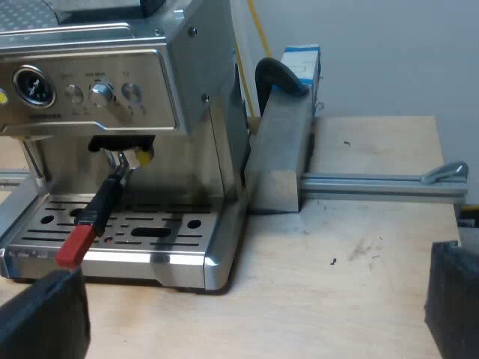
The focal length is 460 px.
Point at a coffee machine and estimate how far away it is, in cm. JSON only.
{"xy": [123, 93], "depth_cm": 44.7}
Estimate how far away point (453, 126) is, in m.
1.426
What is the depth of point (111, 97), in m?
0.451
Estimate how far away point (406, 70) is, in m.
1.353
